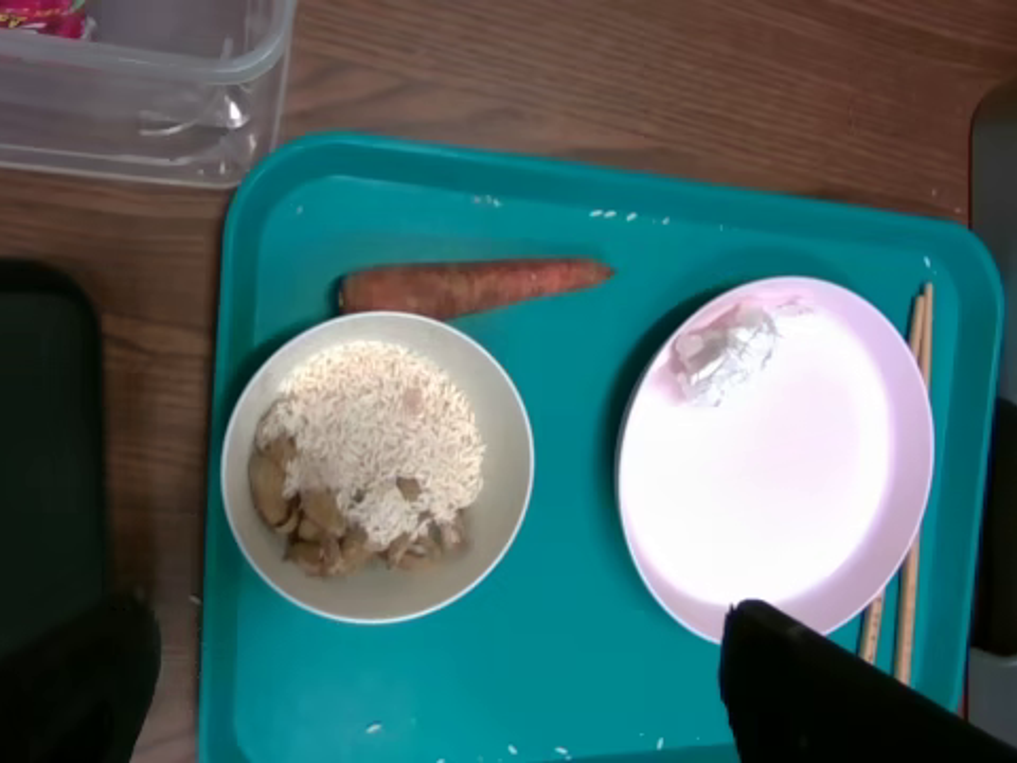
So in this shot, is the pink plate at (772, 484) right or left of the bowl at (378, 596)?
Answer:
right
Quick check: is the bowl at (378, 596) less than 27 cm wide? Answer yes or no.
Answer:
yes
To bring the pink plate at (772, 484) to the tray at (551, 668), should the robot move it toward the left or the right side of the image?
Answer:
left
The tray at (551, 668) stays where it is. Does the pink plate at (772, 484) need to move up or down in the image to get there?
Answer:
down
